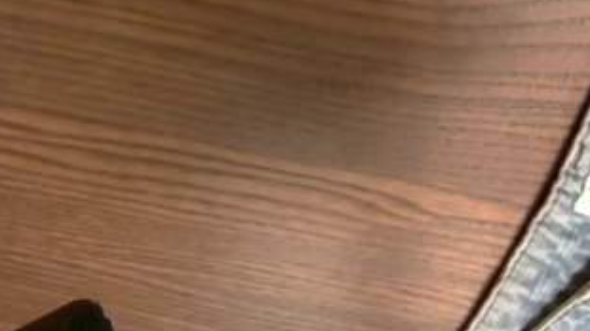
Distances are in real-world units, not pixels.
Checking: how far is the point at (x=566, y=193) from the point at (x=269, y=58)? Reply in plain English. About 137 millimeters, straight-line.
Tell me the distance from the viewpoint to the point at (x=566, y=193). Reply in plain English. 253 millimeters, roughly.
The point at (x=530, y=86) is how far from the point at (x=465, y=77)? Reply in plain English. I get 27 millimeters.
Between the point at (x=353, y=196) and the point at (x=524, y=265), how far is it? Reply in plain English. Just about 85 millimeters.
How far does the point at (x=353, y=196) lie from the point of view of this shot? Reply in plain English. Close to 270 millimeters.
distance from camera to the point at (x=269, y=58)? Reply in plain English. About 248 millimeters.
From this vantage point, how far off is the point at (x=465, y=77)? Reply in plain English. Somewhere near 238 millimeters.
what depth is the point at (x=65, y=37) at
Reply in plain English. I'd estimate 258 millimeters.
